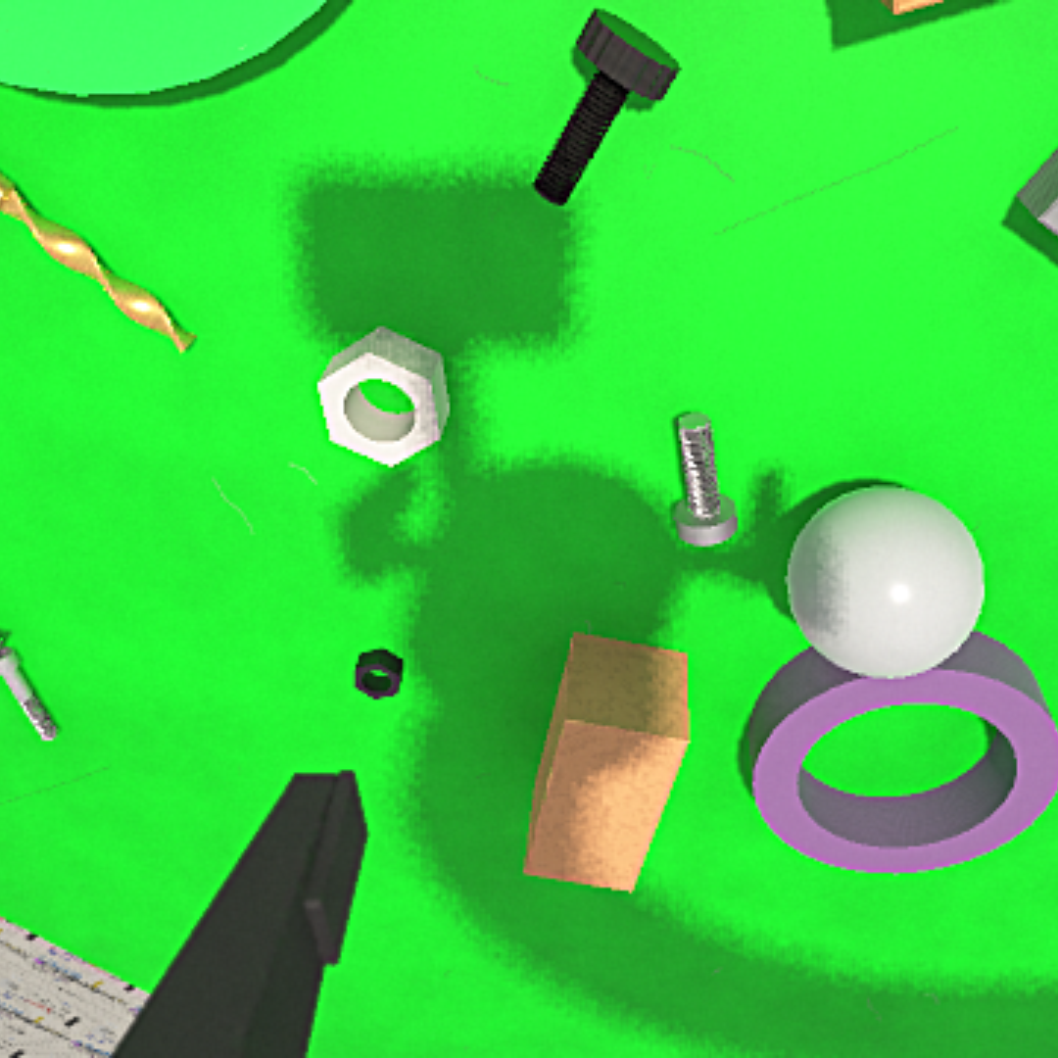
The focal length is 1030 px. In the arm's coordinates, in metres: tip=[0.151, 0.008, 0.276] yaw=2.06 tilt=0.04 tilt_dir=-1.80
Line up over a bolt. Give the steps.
Bolt: at (621, 72)
Where the gripper would land: (721, 184)
Error right in the picture ~ -0.026 m
Error up in the picture ~ 0.032 m
Picture right, in the arm's axes = (cos(yaw), sin(yaw)) = (cos(2.06), sin(2.06)) = (-0.470, 0.883)
Picture up, in the arm's axes = (-sin(yaw), cos(yaw)) = (-0.883, -0.470)
Move = error right * picture right + error up * picture up = -0.026 * (-0.470, 0.883) + 0.032 * (-0.883, -0.470) = (-0.016, -0.038) m
Target = tip + move = (0.151, 0.008) + (-0.016, -0.038) = (0.135, -0.030) m
Distance to move = sqrt((-0.016)**2 + (-0.038)**2) = 0.041 m
Lined up already (within 0.02 m)? 0.041 >= 0.02, so no
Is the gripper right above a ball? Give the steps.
Ball: at (886, 583)
Where the gripper would land: (721, 184)
Error right in the picture ~ 0.049 m
Error up in the picture ~ -0.091 m
Picture right, in the arm's axes = (cos(yaw), sin(yaw)) = (cos(2.06), sin(2.06)) = (-0.470, 0.883)
Picture up, in the arm's axes = (-sin(yaw), cos(yaw)) = (-0.883, -0.470)
Move = error right * picture right + error up * picture up = 0.049 * (-0.470, 0.883) + (-0.091) * (-0.883, -0.470) = (0.057, 0.086) m
Target = tip + move = (0.151, 0.008) + (0.057, 0.086) = (0.208, 0.094) m
Distance to move = sqrt(0.057**2 + 0.086**2) = 0.103 m
Lined up (within 0.02 m)? 0.103 >= 0.02, so no
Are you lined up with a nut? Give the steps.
Nut: at (368, 418)
Where the gripper would land: (721, 184)
Error right in the picture ~ -0.099 m
Error up in the picture ~ -0.069 m
Picture right, in the arm's axes = (cos(yaw), sin(yaw)) = (cos(2.06), sin(2.06)) = (-0.470, 0.883)
Picture up, in the arm's axes = (-sin(yaw), cos(yaw)) = (-0.883, -0.470)
Move = error right * picture right + error up * picture up = -0.099 * (-0.470, 0.883) + (-0.069) * (-0.883, -0.470) = (0.107, -0.055) m
Target = tip + move = (0.151, 0.008) + (0.107, -0.055) = (0.258, -0.047) m
Distance to move = sqrt(0.107**2 + (-0.055)**2) = 0.120 m
Lined up (within 0.02 m)? 0.120 >= 0.02, so no
